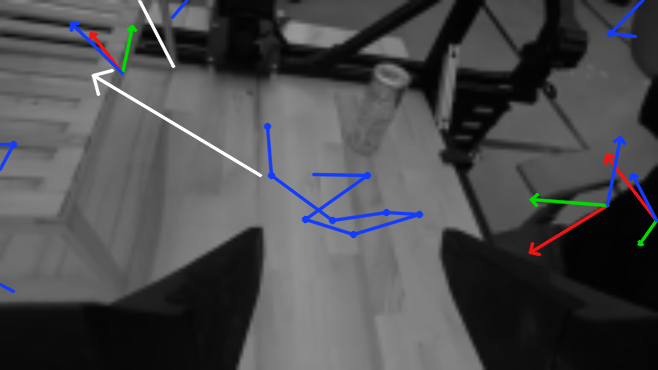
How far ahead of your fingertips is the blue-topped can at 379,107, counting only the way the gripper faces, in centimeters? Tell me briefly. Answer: Estimated 38.3 cm.
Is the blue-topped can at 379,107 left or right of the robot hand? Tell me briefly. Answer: Confirmed: right.
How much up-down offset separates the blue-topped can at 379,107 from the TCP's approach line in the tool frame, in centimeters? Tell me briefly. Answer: Should be 0.2 cm up.
